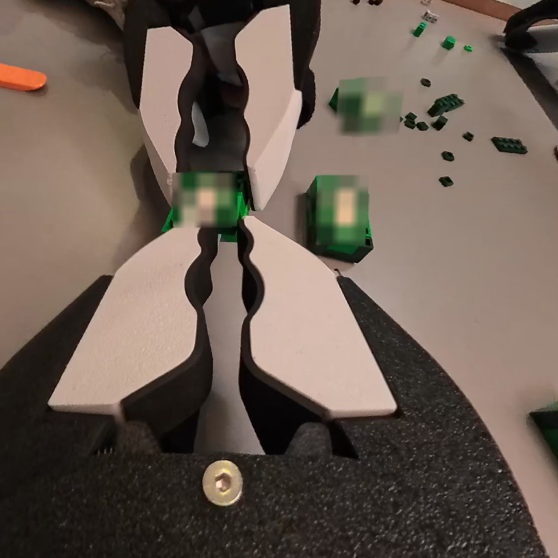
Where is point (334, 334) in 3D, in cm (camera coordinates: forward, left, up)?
(8.3, -1.1, -1.2)

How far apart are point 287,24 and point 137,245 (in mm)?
126

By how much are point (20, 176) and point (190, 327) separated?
0.156 m

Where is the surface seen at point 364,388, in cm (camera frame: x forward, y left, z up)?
(7.3, -1.5, -2.1)

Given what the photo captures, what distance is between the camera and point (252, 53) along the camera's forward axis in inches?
5.85

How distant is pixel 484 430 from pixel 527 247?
263 mm

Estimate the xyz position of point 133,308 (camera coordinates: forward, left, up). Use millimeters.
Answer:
(80, 36, -7)

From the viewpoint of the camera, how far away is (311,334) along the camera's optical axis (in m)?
0.082

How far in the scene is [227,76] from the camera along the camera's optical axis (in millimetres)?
189

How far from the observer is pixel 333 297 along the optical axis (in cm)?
9.2

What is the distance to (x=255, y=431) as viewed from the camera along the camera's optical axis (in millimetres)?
154

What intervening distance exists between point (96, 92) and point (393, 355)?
9.26 inches

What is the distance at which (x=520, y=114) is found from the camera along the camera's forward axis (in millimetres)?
394

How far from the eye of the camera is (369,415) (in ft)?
0.225

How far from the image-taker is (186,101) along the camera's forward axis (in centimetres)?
16.0

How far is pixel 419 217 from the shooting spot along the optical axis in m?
0.258

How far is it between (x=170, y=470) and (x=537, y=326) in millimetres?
262
